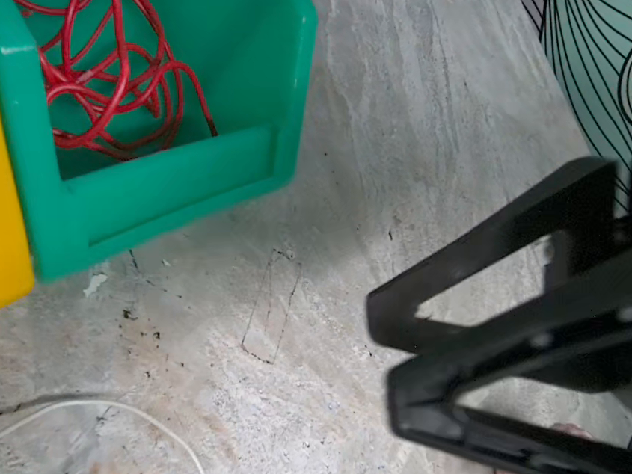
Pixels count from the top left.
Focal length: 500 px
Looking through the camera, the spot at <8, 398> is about sixteen centimetres away.
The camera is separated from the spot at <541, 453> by ten centimetres.
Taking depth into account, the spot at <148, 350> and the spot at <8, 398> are five centimetres apart.
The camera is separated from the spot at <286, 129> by twenty-two centimetres.
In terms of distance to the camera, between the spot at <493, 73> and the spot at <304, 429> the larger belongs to the spot at <493, 73>.
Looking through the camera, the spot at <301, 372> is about twenty-four centimetres away.
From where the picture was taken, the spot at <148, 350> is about twenty centimetres away.
